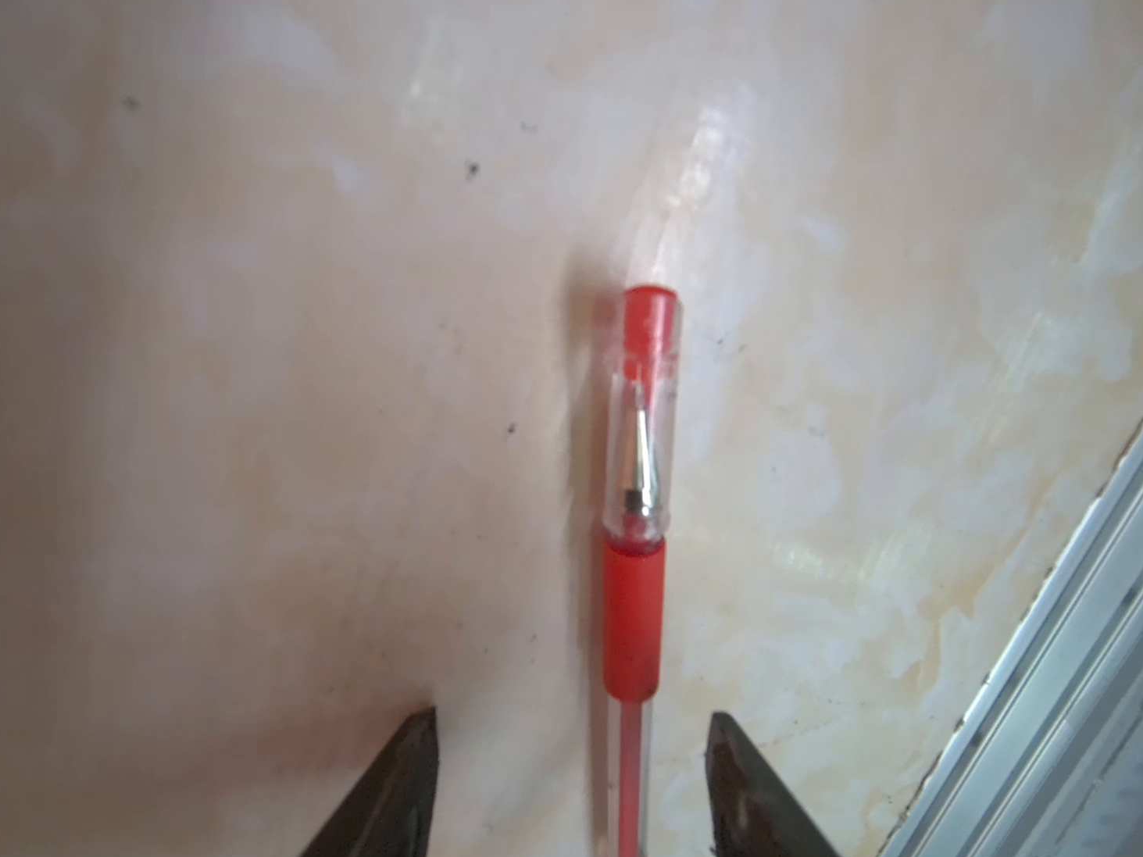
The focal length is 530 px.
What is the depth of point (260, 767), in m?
0.09
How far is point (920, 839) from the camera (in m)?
0.16
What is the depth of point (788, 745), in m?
0.13
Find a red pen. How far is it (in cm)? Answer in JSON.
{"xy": [647, 339], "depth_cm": 8.1}
